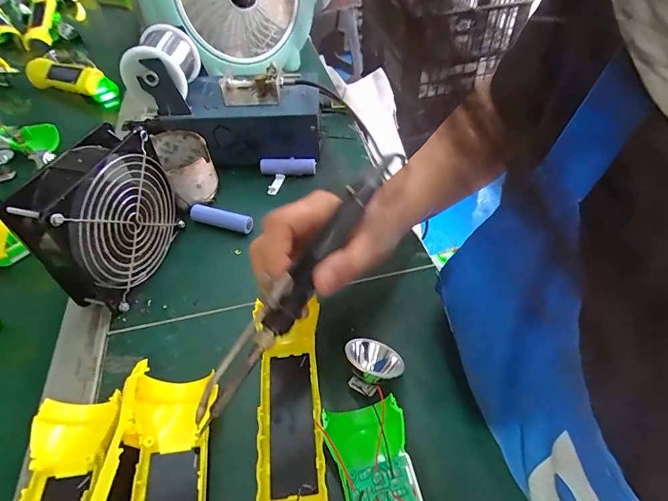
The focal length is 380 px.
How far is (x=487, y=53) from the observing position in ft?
3.987

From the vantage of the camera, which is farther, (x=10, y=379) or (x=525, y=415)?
(x=10, y=379)

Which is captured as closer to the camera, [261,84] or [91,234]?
[91,234]

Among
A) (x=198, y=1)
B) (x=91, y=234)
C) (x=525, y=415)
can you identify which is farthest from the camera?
(x=198, y=1)

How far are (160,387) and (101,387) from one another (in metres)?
0.056

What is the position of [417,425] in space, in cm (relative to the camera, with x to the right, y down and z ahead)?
(6.0, 12.5, 26.8)

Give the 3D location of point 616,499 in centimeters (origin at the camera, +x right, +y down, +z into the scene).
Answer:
(8.7, 7.7, 11.6)

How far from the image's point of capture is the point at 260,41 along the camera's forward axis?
0.656 meters

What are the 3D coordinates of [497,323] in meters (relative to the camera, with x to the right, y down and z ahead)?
(0.089, 0.040, 0.204)

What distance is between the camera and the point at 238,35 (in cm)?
60.5

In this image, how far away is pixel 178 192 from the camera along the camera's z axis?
0.387 m

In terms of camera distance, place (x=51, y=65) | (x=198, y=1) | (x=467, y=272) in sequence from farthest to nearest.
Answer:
(x=51, y=65) → (x=198, y=1) → (x=467, y=272)

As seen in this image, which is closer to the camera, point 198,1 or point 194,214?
point 194,214

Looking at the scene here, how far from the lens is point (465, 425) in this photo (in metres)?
0.266

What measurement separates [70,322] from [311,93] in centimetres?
35.4

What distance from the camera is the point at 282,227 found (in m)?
0.231

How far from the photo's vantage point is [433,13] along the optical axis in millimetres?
1531

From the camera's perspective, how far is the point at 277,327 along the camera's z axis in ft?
0.747

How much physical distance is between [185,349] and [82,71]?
1.753ft

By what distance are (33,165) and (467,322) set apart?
549 millimetres

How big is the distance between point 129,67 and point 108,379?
0.298 meters

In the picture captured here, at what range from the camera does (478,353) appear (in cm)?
22.4

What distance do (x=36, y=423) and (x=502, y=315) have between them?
0.982 ft
